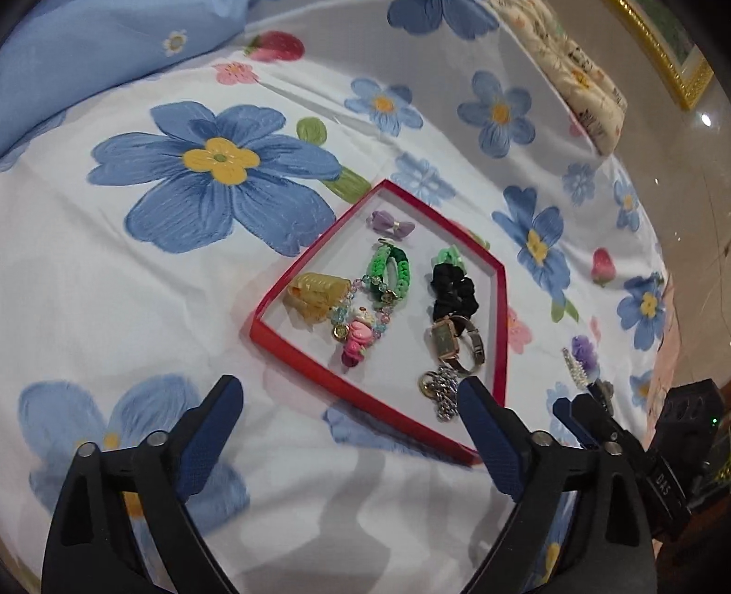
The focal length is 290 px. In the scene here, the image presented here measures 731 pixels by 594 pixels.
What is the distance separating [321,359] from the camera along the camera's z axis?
20.0 centimetres

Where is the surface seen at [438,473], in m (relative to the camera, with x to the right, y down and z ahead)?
(0.046, 0.107, 0.148)

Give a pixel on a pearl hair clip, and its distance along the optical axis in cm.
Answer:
(577, 366), 41.1 cm

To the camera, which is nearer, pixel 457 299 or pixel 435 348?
pixel 435 348

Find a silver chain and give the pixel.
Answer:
(440,390)

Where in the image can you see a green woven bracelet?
(389, 273)

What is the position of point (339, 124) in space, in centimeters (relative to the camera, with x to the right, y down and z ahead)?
(-3.8, -27.2, 39.2)

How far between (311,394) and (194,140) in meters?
0.292

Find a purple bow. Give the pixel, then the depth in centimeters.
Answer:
(391,224), 32.2 centimeters

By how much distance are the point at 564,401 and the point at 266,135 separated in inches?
17.12

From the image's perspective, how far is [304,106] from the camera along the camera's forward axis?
0.375m

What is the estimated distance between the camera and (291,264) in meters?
0.230

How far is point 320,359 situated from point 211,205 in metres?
0.164

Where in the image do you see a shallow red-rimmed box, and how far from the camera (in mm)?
(500, 329), 302 mm

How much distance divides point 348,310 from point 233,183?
0.550 feet

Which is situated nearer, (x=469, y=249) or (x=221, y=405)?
(x=221, y=405)

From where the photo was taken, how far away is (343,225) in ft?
0.955

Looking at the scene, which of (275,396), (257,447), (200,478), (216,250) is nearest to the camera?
(200,478)

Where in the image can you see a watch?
(449,343)

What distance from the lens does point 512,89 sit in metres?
0.393

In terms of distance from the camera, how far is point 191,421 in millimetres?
73

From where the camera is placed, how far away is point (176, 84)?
25.9 centimetres

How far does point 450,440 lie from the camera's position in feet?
0.582
